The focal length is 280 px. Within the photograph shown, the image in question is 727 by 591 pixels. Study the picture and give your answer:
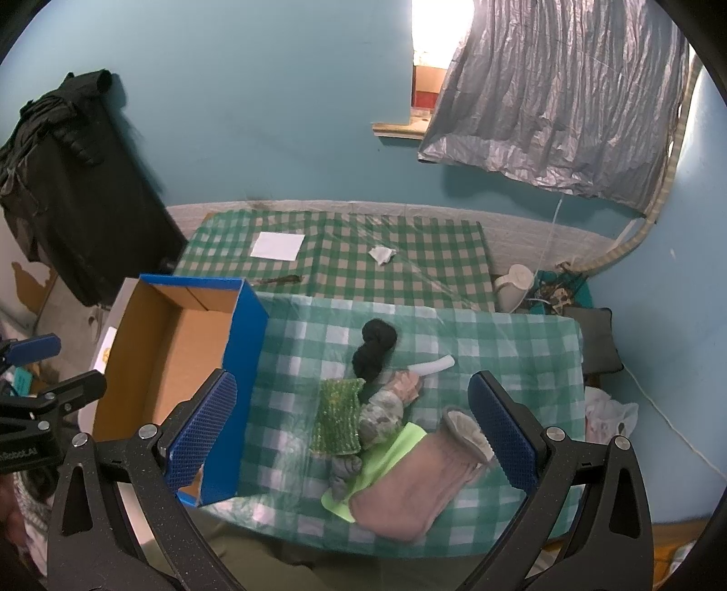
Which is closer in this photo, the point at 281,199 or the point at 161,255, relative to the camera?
the point at 281,199

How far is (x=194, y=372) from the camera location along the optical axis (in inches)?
16.13

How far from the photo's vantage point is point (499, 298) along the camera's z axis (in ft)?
3.407

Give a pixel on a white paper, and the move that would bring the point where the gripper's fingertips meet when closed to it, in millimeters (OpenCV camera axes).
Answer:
(277,247), offset (-269, -207, 856)

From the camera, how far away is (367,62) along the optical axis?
540mm

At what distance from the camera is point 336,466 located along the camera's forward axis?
0.304 metres

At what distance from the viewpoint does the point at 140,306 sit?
15.29 inches

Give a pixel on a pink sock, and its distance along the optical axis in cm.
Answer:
(413, 491), 25.1 cm

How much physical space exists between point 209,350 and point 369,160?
2.382 feet

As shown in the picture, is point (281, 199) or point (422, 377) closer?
point (422, 377)

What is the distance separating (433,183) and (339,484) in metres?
0.886

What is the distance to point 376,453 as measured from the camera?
0.321 m

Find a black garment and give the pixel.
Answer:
(68, 182)

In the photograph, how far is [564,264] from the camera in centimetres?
104.2

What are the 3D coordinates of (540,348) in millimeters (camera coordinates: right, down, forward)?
(318, 92, 391)

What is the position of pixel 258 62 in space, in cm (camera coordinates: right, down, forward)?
(-25.9, -64.3, 55.0)

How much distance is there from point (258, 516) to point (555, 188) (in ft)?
3.356

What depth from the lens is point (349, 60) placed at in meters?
0.541

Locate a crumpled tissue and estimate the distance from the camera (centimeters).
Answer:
(381, 255), 91.5 centimeters

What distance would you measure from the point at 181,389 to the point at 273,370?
0.177m

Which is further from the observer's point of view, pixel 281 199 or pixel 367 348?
pixel 281 199

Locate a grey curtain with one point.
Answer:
[558, 100]

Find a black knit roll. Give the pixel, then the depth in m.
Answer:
(372, 348), 0.381 m
